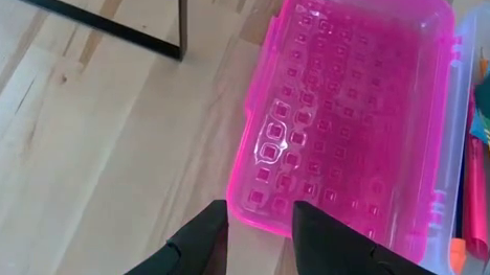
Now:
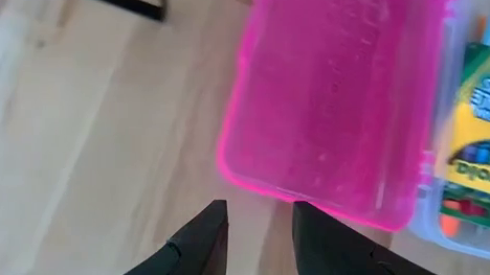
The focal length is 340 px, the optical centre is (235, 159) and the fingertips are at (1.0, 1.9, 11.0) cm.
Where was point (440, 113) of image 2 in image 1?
[449, 153]
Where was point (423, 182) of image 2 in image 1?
[434, 221]
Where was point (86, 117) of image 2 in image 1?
[104, 150]
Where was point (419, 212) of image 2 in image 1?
[430, 251]
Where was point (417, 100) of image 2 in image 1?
[427, 141]
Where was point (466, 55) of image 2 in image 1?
[472, 98]
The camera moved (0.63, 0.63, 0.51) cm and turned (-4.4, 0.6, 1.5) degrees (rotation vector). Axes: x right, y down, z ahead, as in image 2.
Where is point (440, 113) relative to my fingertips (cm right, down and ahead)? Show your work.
In image 1: (449, 153)
Lens distortion: small
Corrected for the turn = (449, 153) rotated by (4.4, -0.6, -1.5) degrees = (445, 121)
Disparity in y = 121 - 113 = 8 px, too small to triangulate
Depth ≈ 22.7 cm
Right of the camera = (x - centre x) * depth / focal length = (440 - 235) * 22.7 / 340 = 13.7 cm
Down from the camera = (y - centre y) * depth / focal length = (113 - 159) * 22.7 / 340 = -3.1 cm
From the fingertips = (right, down, depth) - fingertips = (13.7, -3.1, 22.7) - (1.0, 1.9, 11.0) = (12.7, -5.0, 11.7) cm
Between the fingers? no
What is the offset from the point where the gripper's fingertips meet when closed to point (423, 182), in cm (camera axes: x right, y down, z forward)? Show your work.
In image 1: (434, 221)
Lens distortion: small
Corrected for the turn = (434, 221) rotated by (4.4, -0.6, -1.5) degrees = (428, 189)
Disparity in y = 189 - 182 = 7 px, too small to triangulate
Depth ≈ 22.1 cm
Right of the camera ≈ 12.4 cm
Down from the camera ≈ 1.5 cm
From the fingertips = (right, down, depth) - fingertips = (12.4, 1.5, 22.1) - (1.0, 1.9, 11.0) = (11.4, -0.4, 11.1) cm
Between the fingers? no
